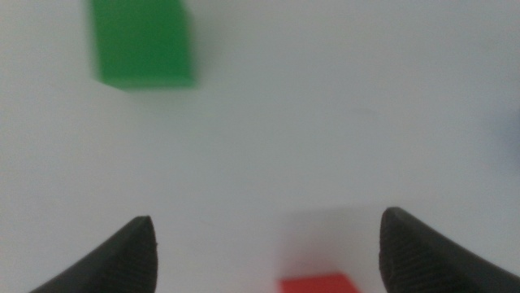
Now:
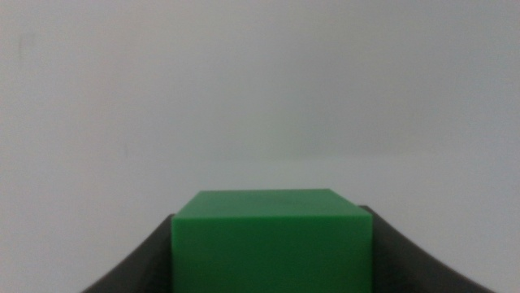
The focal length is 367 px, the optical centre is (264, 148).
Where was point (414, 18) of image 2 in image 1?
out of view
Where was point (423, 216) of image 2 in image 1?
[304, 148]
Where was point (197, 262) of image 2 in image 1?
moved
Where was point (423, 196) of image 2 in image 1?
[303, 133]
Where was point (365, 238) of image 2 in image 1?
on the gripper
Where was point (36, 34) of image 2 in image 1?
out of view
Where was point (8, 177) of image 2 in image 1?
out of view
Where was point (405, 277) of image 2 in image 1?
on the gripper
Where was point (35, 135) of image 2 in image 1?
out of view
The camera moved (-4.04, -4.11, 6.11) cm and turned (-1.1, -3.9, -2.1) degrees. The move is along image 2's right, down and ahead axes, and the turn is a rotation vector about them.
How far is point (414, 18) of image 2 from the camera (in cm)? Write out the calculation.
Same point in image 1: out of view, so can't triangulate
Depth by eye ≈ 19.9 cm
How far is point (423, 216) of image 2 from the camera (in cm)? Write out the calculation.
Same point in image 1: (304, 148)
Lens distortion: small
Corrected for the turn = (304, 148) rotated by (1.1, 3.9, 2.1) degrees = (330, 143)
Parallax in x = 330 - 423 = -93 px
Pixels from centre = 330 - 264 = 66 px
Depth = (focal length * move right - pixels from centre * move ahead) / parallax = (367 * (-4.04) - 66 * 6.11) / (-93) = (-1482.68 - 403.26) / (-93) = -1885.94 / (-93) = 20.3 cm
